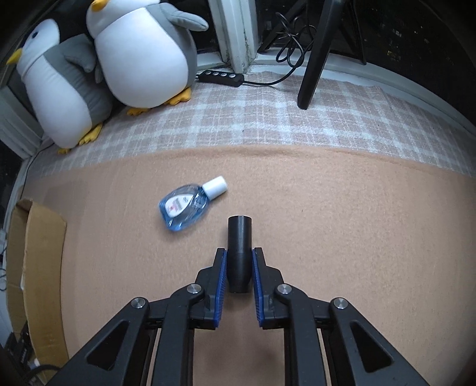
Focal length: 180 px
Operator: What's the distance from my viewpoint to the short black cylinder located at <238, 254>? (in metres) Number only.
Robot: 0.113
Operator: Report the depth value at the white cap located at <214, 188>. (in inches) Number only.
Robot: 5.5
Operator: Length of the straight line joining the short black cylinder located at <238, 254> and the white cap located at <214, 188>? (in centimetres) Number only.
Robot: 5.5
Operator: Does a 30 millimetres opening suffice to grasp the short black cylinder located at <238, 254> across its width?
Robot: yes
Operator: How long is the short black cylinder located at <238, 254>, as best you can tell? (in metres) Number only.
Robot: 0.051
